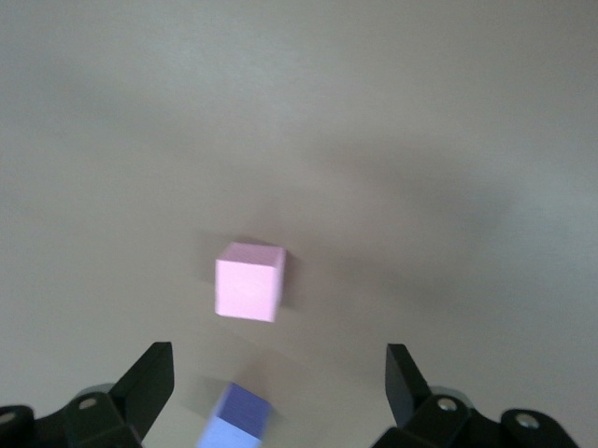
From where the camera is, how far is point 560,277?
397mm

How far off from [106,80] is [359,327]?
15.77 inches

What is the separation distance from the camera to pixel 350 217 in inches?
15.92

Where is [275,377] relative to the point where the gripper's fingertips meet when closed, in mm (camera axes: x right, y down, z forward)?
(-25, 133, 306)

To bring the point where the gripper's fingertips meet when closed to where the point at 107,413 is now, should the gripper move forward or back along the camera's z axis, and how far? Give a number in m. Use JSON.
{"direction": "back", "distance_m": 0.065}

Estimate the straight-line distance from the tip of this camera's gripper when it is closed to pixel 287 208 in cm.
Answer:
25.9

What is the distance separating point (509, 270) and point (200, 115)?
381mm

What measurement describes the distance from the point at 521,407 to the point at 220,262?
0.407 metres

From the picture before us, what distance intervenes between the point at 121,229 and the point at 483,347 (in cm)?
45.8

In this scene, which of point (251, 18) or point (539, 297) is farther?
point (539, 297)

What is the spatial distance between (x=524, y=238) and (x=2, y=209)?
2.022 ft

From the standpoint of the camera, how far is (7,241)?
45.6 centimetres

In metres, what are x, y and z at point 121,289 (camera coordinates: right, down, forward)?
(-0.230, 0.079, 0.460)

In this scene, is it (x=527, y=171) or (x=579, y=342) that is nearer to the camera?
(x=527, y=171)

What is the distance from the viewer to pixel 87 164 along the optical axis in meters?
0.419

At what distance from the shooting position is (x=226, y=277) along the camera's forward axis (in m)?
0.375

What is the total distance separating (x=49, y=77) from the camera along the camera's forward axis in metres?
0.396

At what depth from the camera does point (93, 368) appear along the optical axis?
49.7 cm

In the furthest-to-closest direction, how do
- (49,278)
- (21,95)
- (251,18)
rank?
(49,278)
(21,95)
(251,18)

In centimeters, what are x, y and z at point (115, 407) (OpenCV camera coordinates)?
(-5.4, 5.2, 10.4)

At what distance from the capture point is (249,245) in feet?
1.387

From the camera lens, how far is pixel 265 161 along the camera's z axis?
1.305ft

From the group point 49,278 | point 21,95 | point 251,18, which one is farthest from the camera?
point 49,278

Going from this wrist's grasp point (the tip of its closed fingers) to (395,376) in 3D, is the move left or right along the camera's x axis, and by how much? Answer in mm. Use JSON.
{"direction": "right", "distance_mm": 46}

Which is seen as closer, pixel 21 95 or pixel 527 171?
pixel 527 171

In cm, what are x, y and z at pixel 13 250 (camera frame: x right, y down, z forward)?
(-36.9, 2.9, 46.0)

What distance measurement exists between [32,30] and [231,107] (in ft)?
0.747
